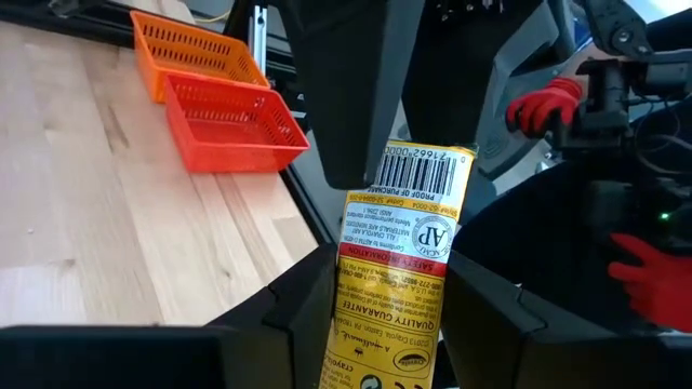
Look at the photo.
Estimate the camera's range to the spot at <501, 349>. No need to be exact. about 0.07 m
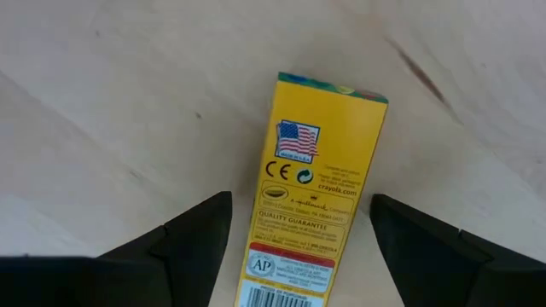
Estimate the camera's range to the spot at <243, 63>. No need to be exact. about 0.10 m
